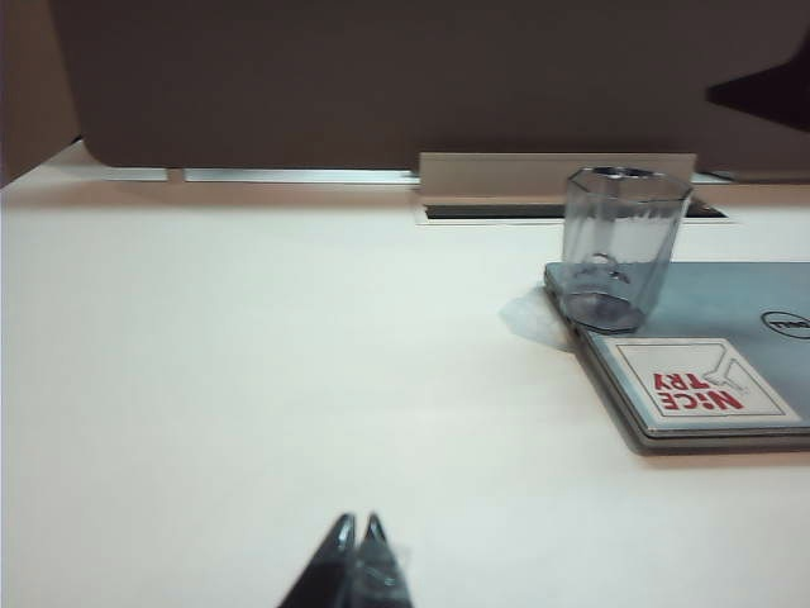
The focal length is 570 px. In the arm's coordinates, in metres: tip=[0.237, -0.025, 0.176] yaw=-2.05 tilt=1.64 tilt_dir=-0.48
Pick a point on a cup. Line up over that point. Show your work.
Cup: at (623, 247)
Spot straight below the gripper: below the image
Offset right in the image ≈ 0.151 m
Offset up in the image ≈ 0.314 m
Image right, in the arm's axes = (cos(yaw), sin(yaw)) = (cos(-2.05), sin(-2.05)) = (-0.461, -0.887)
Image up, in the arm's axes = (-sin(yaw), cos(yaw)) = (0.887, -0.461)
Move = offset right · image right + offset up · image up = 0.151 · (-0.461, -0.887) + 0.314 · (0.887, -0.461) = (0.209, -0.279) m
New position = tip + move = (0.237, -0.025) + (0.209, -0.279) = (0.446, -0.304) m
Length of the move = √(0.209² + (-0.279)²) = 0.349 m
Already lined up (within 0.02 m)? 0.349 ≥ 0.02, so no
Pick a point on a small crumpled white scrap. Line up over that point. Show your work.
Small crumpled white scrap: at (529, 317)
Spot straight below the gripper: below the image
Offset right in the image ≈ 0.103 m
Offset up in the image ≈ 0.362 m
Image right, in the arm's axes = (cos(yaw), sin(yaw)) = (cos(-2.05), sin(-2.05)) = (-0.461, -0.887)
Image up, in the arm's axes = (-sin(yaw), cos(yaw)) = (0.887, -0.461)
Move = offset right · image right + offset up · image up = 0.103 · (-0.461, -0.887) + 0.362 · (0.887, -0.461) = (0.274, -0.258) m
New position = tip + move = (0.237, -0.025) + (0.274, -0.258) = (0.511, -0.283) m
Length of the move = √(0.274² + (-0.258)²) = 0.376 m
Already lined up (within 0.02 m)? 0.376 ≥ 0.02, so no
